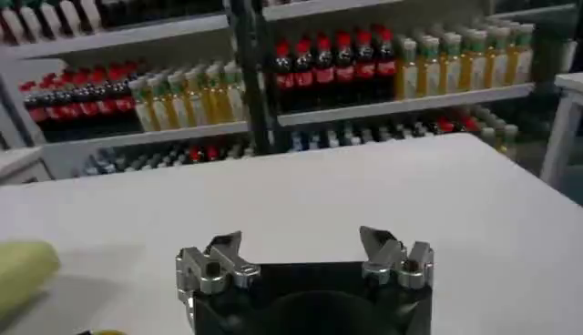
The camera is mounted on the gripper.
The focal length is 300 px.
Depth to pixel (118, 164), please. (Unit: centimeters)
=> Close to 128.3 cm.
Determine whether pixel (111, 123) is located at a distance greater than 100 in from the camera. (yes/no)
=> no
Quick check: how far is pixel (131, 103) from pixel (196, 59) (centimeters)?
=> Straight line: 35.2 cm.
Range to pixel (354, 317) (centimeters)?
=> Roughly 11.6 cm.
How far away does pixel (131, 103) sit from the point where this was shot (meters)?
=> 1.133 m, roughly.
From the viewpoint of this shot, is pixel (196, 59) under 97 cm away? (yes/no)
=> no
